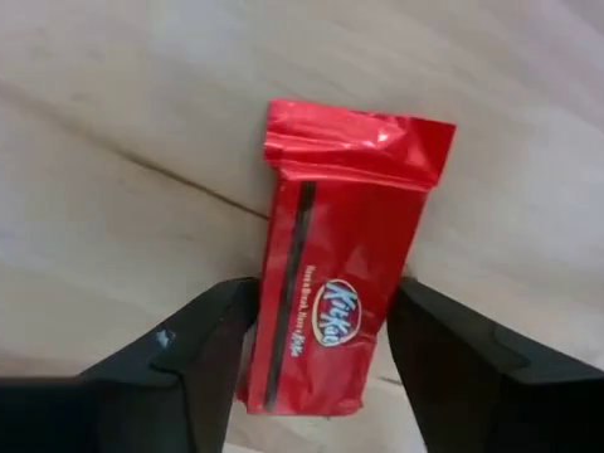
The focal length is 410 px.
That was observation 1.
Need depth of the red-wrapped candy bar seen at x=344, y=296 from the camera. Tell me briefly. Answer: About 9.3 centimetres.
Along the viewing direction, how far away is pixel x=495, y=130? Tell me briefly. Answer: I'd say 8.7 centimetres.
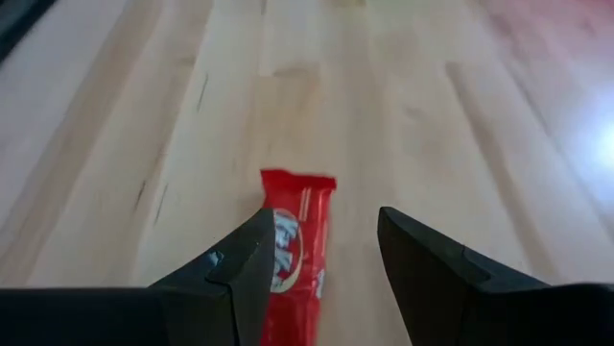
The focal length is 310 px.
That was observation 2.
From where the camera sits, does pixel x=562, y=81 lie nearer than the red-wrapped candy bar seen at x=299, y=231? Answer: no
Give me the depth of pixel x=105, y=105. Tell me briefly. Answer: Somewhere near 20.5 centimetres.
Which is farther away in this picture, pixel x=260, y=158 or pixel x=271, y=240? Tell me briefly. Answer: Farther: pixel x=260, y=158
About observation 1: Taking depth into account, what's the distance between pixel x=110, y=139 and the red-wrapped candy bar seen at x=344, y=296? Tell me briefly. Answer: Roughly 6.1 centimetres.
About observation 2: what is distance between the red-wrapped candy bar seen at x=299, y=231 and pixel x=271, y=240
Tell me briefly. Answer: The distance is about 4.6 centimetres.
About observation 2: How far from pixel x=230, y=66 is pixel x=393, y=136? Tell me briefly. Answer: Approximately 12.8 centimetres.
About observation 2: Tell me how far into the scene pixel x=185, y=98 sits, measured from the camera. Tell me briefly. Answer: 20.9 centimetres, roughly.
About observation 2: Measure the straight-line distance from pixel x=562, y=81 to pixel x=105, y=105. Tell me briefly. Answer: Estimated: 31.7 centimetres.
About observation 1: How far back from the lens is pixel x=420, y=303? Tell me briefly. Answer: Close to 8.6 centimetres.
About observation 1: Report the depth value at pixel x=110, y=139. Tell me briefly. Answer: 8.2 centimetres, roughly.
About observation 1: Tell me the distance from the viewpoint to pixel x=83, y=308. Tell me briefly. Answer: Estimated at 10.3 centimetres.
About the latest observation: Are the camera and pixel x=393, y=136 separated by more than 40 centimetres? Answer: no
